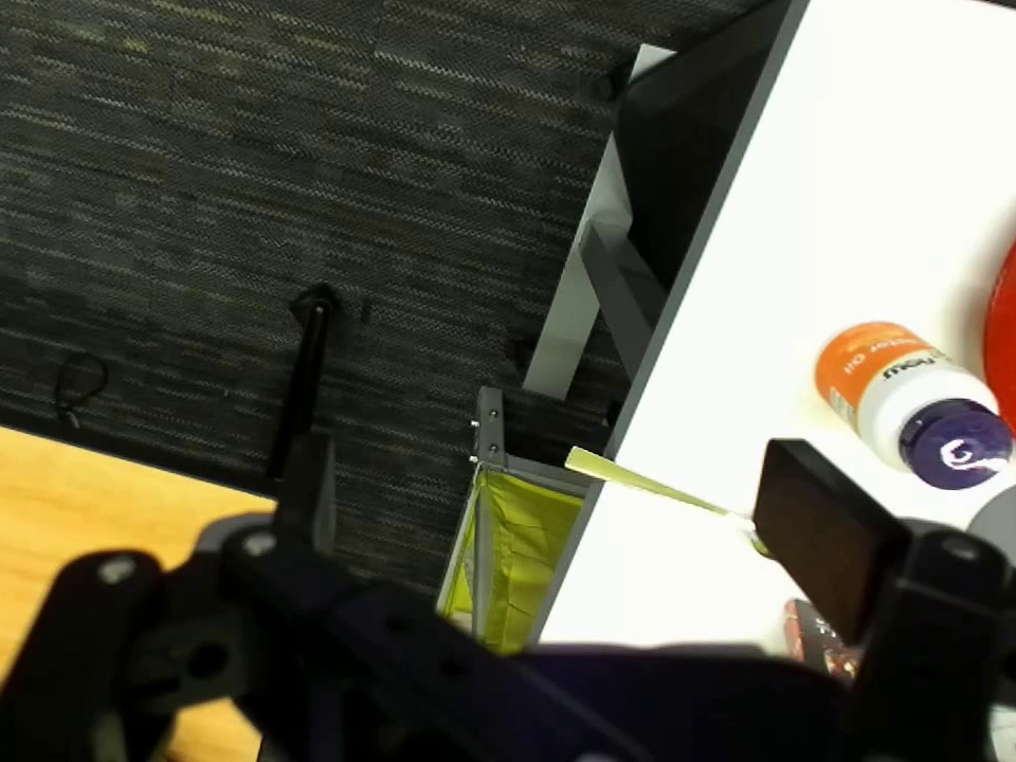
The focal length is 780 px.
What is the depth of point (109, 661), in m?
0.09
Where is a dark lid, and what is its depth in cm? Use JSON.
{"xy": [956, 443], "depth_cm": 40.9}
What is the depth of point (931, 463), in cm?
41.5
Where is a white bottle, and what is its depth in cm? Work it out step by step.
Position in the image: (902, 397)
Endpoints: (878, 457), (949, 359)
Size in the image = sqrt((949 - 878)^2 + (457 - 359)^2) = 121 px
True size: about 6.5 cm
Depth = focal length * true size / size in the image = 780 * 6.5 / 121 = 41.9 cm
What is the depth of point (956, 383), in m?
0.42
